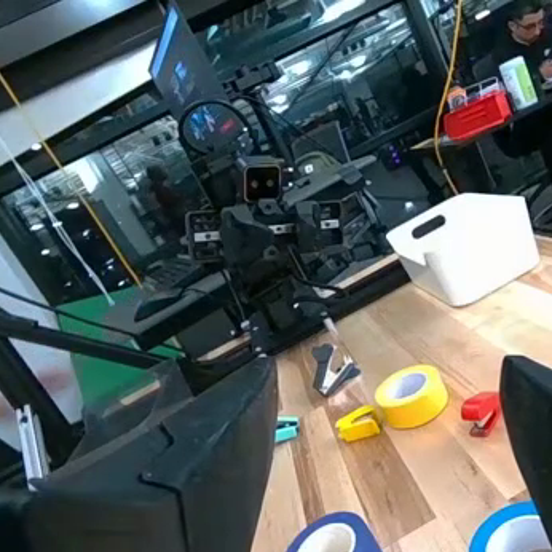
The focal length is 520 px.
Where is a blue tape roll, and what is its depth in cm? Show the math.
Location: (335, 535)
Endpoints: (292, 543), (377, 543)
Size in the image = 377 - 292 = 85 px
Physical size ≈ 5.6 cm
Depth = focal length * physical size / size in the image = 520 * 5.6 / 85 = 34.3 cm
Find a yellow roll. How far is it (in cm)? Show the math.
Location: (410, 398)
Endpoints: (384, 411), (442, 382)
Size in the image = sqrt((442 - 384)^2 + (411 - 382)^2) = 65 px
Physical size ≈ 5.7 cm
Depth = focal length * physical size / size in the image = 520 * 5.7 / 65 = 45.6 cm
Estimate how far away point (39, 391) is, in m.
0.70
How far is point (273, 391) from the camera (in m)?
0.10
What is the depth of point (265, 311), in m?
0.75
